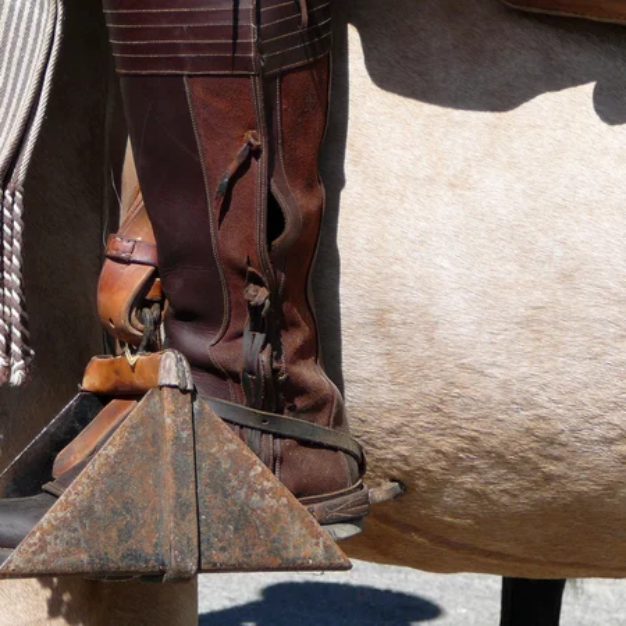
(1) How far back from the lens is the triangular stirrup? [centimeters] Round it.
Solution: 123 centimetres
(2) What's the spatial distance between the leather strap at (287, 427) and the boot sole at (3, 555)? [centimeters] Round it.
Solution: 21 centimetres
